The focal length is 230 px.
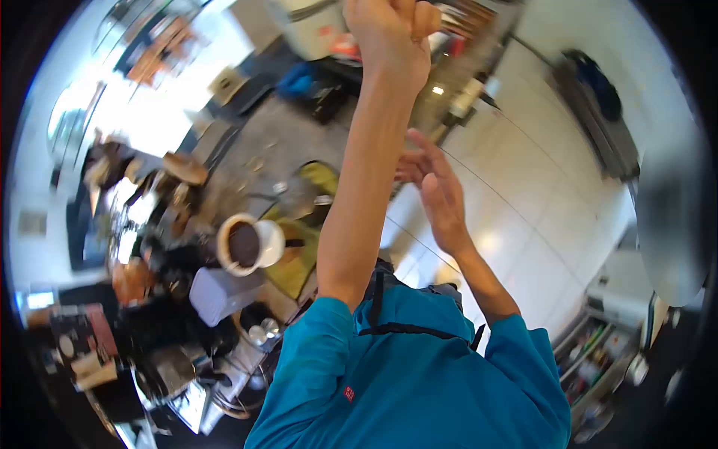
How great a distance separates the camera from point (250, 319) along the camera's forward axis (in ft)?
1.89

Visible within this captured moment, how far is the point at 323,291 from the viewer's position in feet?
0.86

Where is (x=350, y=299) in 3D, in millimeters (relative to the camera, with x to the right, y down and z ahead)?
(-13, 86, 269)

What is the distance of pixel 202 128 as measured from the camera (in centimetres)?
65.5

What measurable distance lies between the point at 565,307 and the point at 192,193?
246.9 cm

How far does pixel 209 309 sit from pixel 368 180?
0.45 m

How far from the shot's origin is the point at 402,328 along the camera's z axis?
455 mm

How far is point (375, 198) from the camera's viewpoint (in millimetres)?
212

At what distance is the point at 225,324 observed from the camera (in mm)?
549

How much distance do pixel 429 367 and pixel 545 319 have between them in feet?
5.69

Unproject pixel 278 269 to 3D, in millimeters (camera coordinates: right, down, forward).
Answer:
(-220, 112, 581)

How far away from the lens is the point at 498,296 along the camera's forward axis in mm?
308

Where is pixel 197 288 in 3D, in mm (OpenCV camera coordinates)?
(-366, 135, 401)

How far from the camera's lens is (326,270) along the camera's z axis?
25.4 cm

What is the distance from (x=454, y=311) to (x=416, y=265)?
0.95m

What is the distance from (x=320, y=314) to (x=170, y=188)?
0.68 metres

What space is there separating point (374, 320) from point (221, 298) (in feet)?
1.13

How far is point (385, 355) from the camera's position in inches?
12.16
